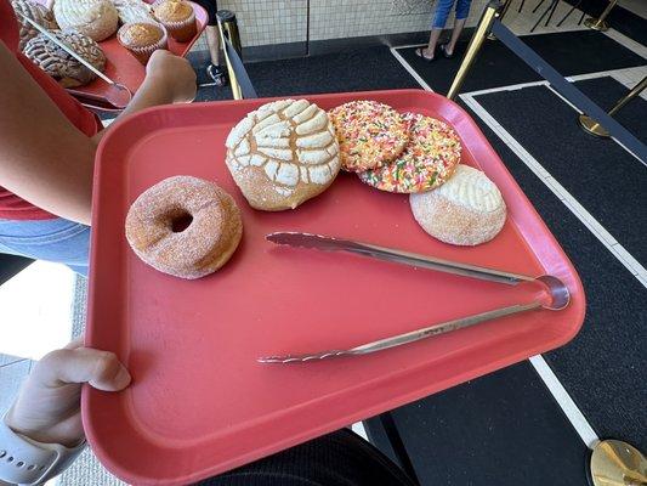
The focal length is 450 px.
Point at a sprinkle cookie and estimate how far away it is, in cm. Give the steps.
Pixel: (419, 158)
Edge pixels: (380, 190), (453, 130)
Span in the image = sqrt((453 - 380)^2 + (190 - 130)^2) = 94 px
True span: about 9.4 cm
Distance from the camera = focal length * true span / span in the image = 450 * 9.4 / 94 = 45.0 cm
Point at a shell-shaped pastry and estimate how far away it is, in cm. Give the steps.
Pixel: (283, 153)
Edge pixels: (238, 185), (329, 122)
Span in the image = sqrt((329 - 238)^2 + (185 - 122)^2) = 111 px
True span: about 10.5 cm
Distance from the camera = focal length * true span / span in the image = 450 * 10.5 / 111 = 42.6 cm
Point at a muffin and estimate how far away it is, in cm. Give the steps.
Pixel: (142, 39)
Edge pixels: (117, 37), (165, 40)
Span in the image = sqrt((165 - 117)^2 + (40 - 37)^2) = 48 px
True span: about 6.9 cm
Distance from the camera = focal length * true span / span in the image = 450 * 6.9 / 48 = 64.7 cm
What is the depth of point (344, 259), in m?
0.430
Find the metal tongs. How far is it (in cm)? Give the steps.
Pixel: (430, 264)
Edge pixels: (267, 237), (568, 298)
Span in the image = sqrt((568 - 267)^2 + (298 - 237)^2) = 307 px
True span: about 28.8 cm
Distance from the camera = focal length * true span / span in the image = 450 * 28.8 / 307 = 42.2 cm
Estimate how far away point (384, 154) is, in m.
0.441
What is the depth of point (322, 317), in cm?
39.9
